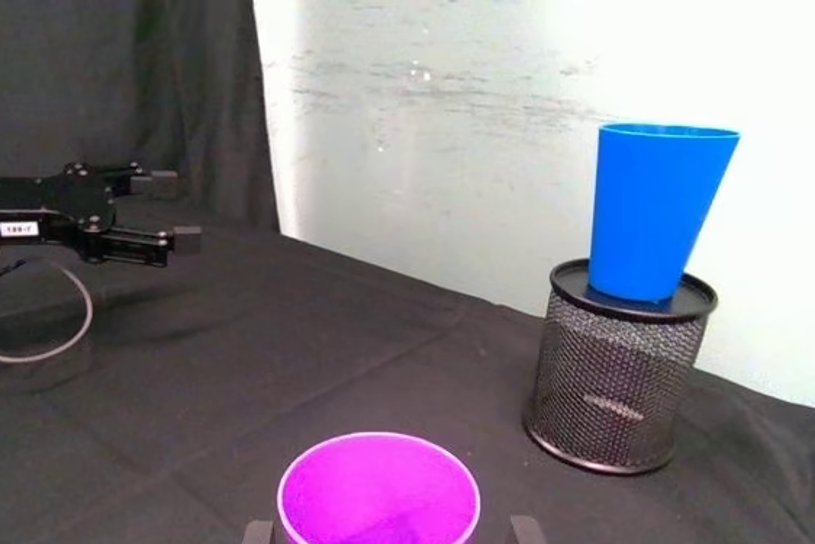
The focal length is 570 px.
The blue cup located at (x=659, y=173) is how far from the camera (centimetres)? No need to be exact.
26 cm
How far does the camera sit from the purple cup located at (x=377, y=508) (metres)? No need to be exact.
0.21 m
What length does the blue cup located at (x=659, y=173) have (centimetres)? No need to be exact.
9 cm
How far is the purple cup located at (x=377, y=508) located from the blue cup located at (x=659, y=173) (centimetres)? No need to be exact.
20 cm
